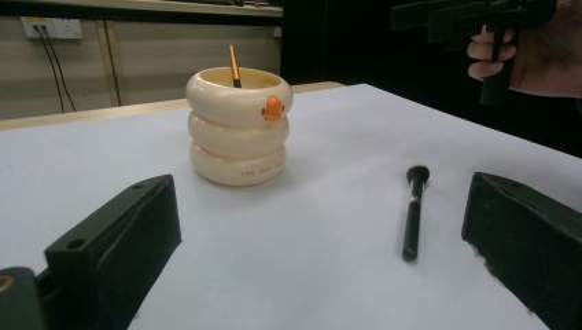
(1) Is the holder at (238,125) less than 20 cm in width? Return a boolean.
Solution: true
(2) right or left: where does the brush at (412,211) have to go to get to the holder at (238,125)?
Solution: left
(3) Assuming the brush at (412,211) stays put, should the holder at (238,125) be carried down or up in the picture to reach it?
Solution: down
